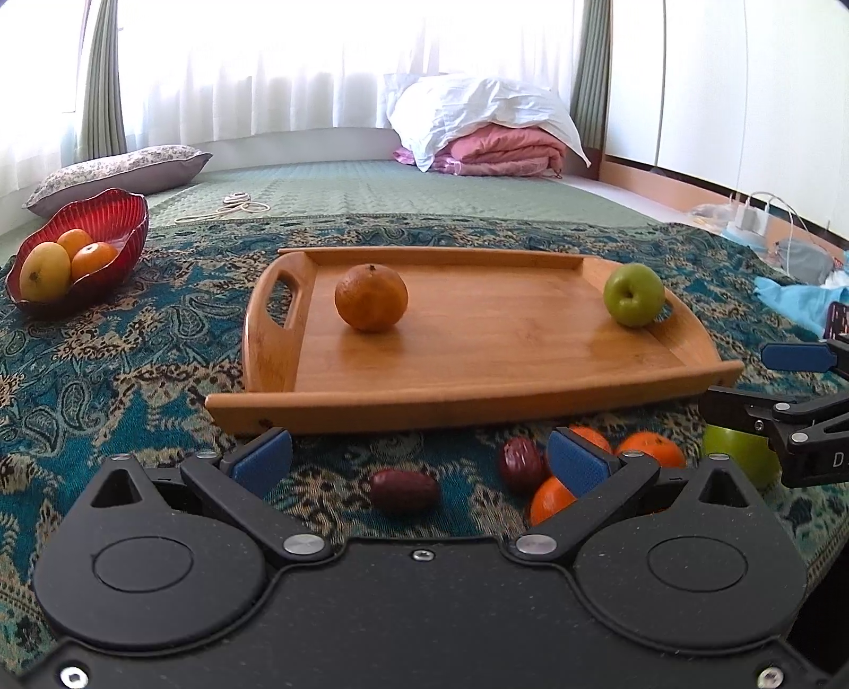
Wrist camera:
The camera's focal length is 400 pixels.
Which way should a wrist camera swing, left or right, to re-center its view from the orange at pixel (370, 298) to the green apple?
right
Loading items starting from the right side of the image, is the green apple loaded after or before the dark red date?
before
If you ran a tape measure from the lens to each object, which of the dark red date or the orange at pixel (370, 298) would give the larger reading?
the orange
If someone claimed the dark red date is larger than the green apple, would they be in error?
yes
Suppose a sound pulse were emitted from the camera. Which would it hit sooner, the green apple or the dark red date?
the dark red date
